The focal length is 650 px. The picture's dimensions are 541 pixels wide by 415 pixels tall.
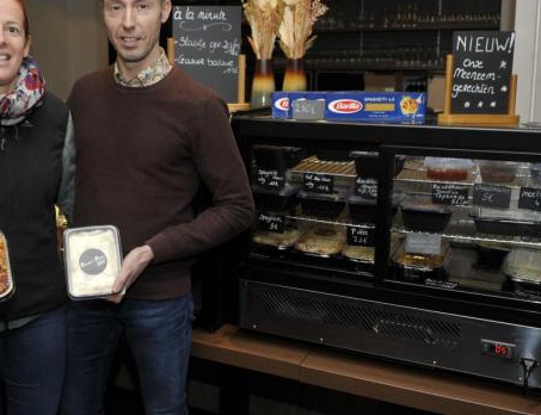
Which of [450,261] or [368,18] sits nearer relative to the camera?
[450,261]

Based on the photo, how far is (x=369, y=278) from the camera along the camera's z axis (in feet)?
6.53

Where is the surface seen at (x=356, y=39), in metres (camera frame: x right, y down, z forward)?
(0.96, -1.89, 7.35)

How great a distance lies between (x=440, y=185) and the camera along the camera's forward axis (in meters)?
1.91

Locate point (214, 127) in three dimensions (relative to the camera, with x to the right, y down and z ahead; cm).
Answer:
(-15, -21, 169)

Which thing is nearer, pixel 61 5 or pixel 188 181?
pixel 188 181

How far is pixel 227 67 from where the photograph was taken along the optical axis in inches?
90.9

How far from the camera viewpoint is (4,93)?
5.16 ft

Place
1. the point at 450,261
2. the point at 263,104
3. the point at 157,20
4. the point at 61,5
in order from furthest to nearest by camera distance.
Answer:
the point at 61,5 > the point at 263,104 > the point at 450,261 > the point at 157,20

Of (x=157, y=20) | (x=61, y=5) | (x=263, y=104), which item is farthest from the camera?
(x=61, y=5)

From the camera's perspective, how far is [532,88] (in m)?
2.60

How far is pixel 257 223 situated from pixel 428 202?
55 centimetres

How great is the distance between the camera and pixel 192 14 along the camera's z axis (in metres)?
2.28

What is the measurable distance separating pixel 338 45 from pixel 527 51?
196 inches

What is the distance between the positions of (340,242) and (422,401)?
1.78 feet

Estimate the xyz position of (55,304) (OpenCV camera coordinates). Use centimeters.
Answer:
(-57, 26, 170)

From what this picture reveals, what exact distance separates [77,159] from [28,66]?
0.28 m

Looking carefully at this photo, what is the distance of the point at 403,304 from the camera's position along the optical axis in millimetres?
1920

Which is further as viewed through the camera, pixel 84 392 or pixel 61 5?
pixel 61 5

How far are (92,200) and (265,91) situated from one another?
2.86ft

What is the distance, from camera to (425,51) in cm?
676

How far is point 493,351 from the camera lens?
5.99ft

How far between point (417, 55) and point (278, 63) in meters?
1.54
